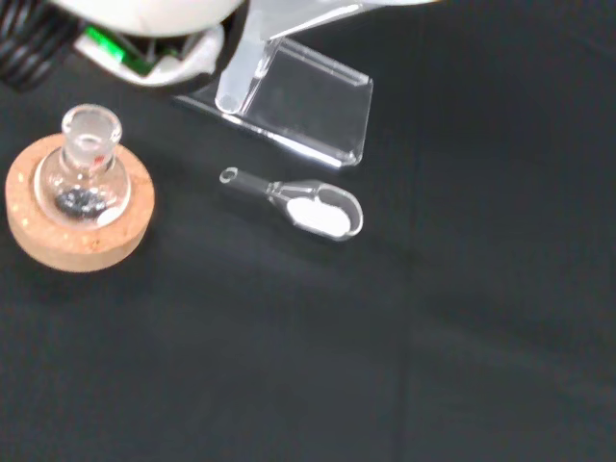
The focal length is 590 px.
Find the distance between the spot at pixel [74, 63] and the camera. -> 404 mm.
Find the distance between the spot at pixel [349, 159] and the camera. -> 466 mm.
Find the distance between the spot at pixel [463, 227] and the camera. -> 490 mm.
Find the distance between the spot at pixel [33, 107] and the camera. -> 378 mm.
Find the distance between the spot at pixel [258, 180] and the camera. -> 412 mm.
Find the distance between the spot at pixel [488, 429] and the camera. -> 417 mm.
